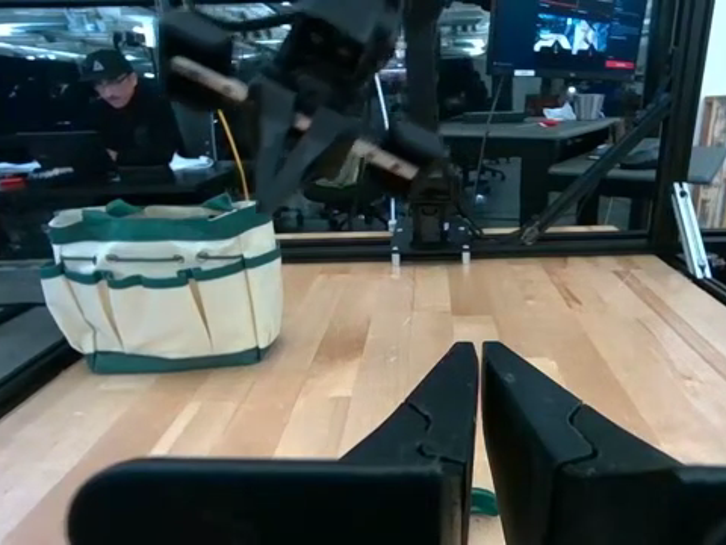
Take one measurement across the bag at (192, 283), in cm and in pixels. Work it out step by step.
Physical size ≈ 20.3 cm
Edges: (45, 292), (280, 279)
Size in pixels = √((280 - 45)² + (292 - 279)²) = 235 px
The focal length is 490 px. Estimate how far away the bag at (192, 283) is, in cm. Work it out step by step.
Depth = focal length · physical size / size in pixels = 490 · 20.3 / 235 = 42.3 cm
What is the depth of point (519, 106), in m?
1.385
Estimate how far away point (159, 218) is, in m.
0.411
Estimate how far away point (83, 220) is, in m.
0.410
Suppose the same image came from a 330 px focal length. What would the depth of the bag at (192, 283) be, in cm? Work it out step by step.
Depth = focal length · physical size / size in pixels = 330 · 20.3 / 235 = 28.5 cm
